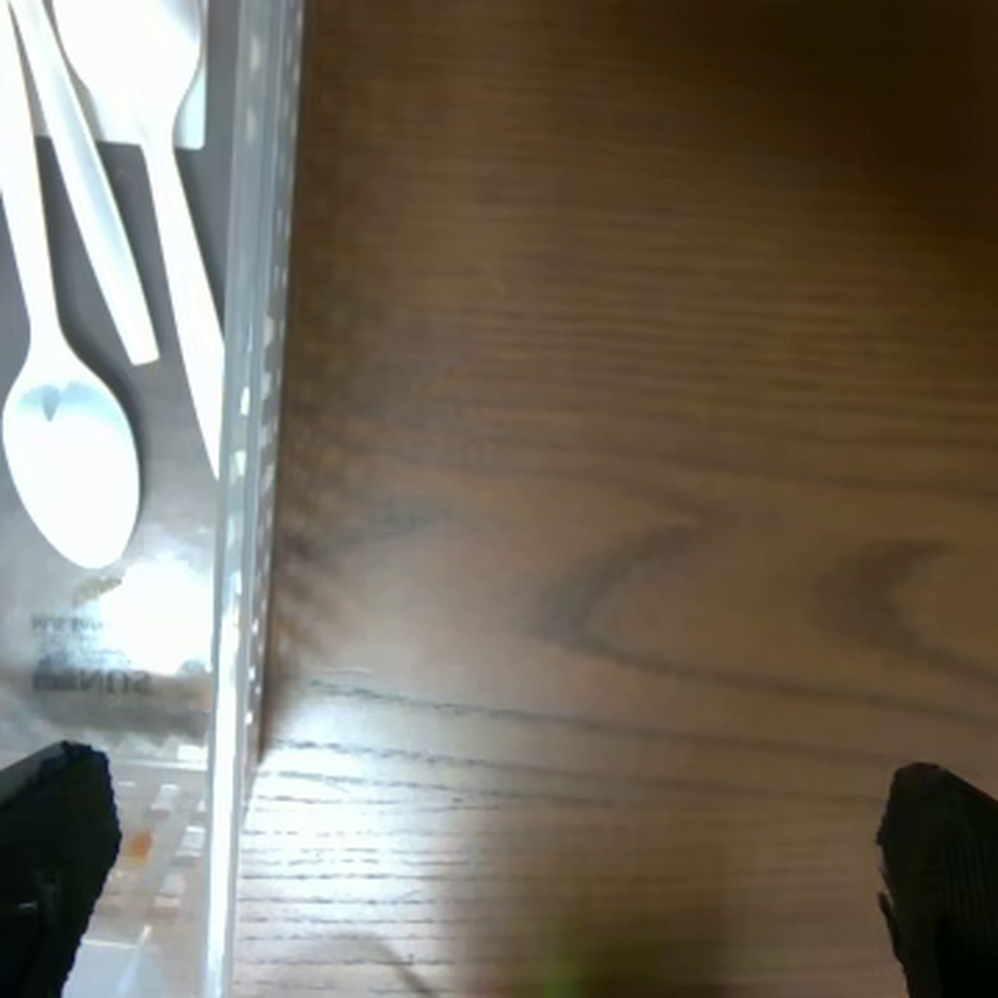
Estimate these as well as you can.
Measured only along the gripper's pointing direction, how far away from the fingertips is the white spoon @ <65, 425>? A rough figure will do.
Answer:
17 centimeters along the approach axis.
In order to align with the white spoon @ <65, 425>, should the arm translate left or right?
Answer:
From what I can see, left.
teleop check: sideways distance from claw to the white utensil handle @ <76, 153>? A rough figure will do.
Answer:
From here, 11 centimeters to the left.
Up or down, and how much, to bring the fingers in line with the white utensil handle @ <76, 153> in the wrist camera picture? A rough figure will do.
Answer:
The white utensil handle @ <76, 153> is 5 centimeters up.
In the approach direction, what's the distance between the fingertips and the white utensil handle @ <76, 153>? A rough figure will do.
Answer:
Still 19 centimeters.
